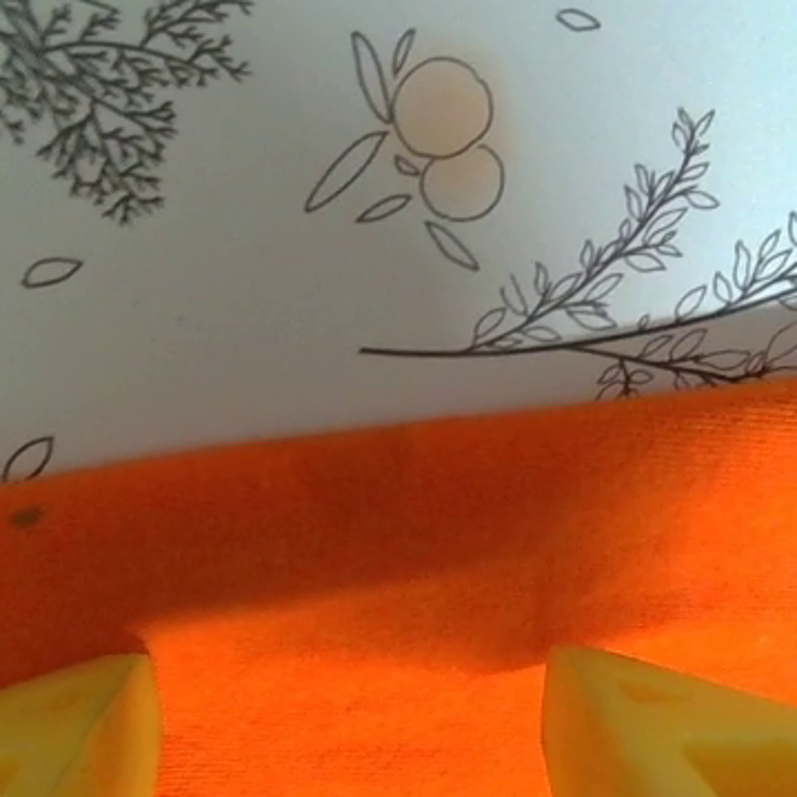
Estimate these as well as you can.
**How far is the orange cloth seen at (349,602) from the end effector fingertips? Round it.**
1 cm in a straight line.

